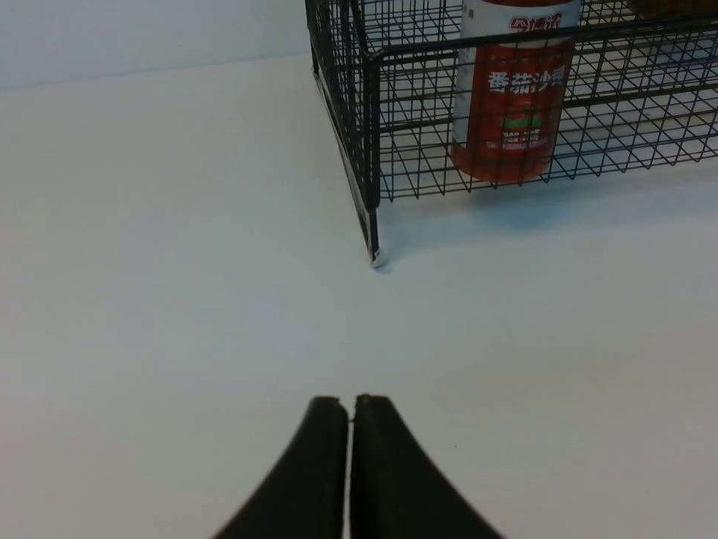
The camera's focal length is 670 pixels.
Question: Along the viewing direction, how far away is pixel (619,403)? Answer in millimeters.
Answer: 285

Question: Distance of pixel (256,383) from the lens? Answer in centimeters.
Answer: 29.6

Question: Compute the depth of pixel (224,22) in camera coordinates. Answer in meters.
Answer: 0.537

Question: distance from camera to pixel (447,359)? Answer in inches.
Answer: 12.0

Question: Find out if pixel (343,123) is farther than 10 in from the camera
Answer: Yes.

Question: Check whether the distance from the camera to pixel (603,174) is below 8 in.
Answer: No.

